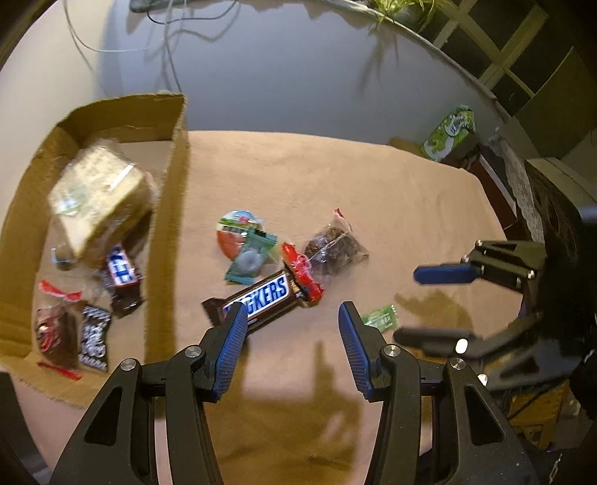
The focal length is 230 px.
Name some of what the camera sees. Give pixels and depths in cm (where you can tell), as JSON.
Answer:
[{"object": "small chocolate bar", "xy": [121, 276], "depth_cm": 12.9}, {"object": "black-and-white sweet", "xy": [93, 340]}, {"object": "wrapped cracker pack", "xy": [99, 198]}]

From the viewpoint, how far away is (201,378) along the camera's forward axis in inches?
2.50

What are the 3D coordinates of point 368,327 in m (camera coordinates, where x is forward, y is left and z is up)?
(0.091, -0.032, -0.034)

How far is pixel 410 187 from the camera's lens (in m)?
0.291

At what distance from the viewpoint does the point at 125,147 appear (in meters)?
0.188

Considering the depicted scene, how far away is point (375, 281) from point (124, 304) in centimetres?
22.4

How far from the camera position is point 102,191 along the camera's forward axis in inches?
4.76

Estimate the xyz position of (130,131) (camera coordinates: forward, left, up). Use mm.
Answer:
(182, 184, 130)

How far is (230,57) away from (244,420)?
68.0 centimetres

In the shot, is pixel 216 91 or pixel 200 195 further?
pixel 216 91

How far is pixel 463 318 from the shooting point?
23.2cm

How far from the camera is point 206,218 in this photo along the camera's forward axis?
19.1 centimetres

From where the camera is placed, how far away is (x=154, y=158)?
194 millimetres

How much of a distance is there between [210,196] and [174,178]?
0.042 metres

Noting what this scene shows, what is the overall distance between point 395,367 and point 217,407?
0.456 ft

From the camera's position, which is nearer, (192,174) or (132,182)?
(132,182)

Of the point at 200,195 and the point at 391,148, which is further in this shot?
the point at 391,148

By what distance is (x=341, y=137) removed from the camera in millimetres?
752
